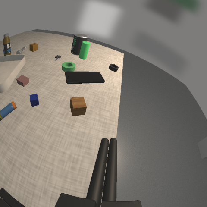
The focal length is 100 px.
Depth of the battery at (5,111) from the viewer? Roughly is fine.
168 millimeters.
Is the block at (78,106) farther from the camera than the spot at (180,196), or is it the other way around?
The spot at (180,196).
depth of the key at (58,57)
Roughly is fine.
424 millimeters.
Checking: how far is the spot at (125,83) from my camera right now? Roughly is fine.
2000 millimeters.
